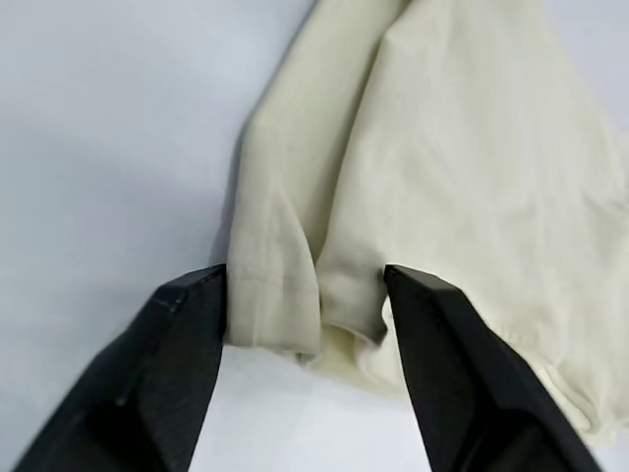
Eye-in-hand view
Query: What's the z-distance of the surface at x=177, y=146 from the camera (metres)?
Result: 0.086 metres
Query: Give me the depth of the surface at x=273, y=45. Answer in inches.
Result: 4.0 inches
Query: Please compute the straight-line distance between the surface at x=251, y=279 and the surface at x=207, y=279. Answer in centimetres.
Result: 1.5 centimetres
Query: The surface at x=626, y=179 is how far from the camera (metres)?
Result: 0.239 metres
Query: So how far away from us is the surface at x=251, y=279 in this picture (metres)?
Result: 0.085 metres
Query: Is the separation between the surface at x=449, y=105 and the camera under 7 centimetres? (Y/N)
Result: N
